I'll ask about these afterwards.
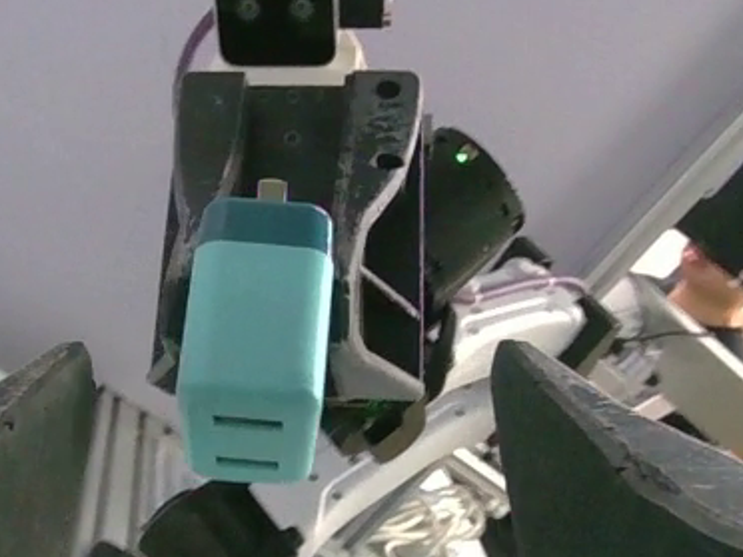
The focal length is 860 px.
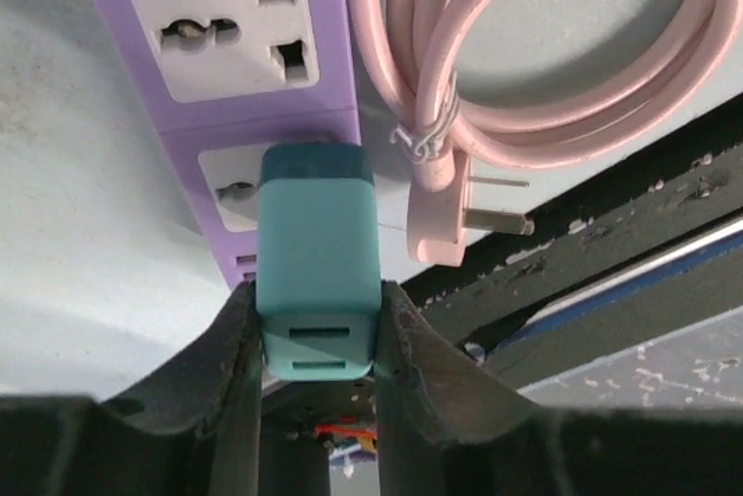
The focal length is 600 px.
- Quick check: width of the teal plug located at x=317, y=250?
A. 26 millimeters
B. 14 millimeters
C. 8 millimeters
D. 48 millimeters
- A
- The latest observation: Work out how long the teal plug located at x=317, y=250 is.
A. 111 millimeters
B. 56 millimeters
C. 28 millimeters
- B
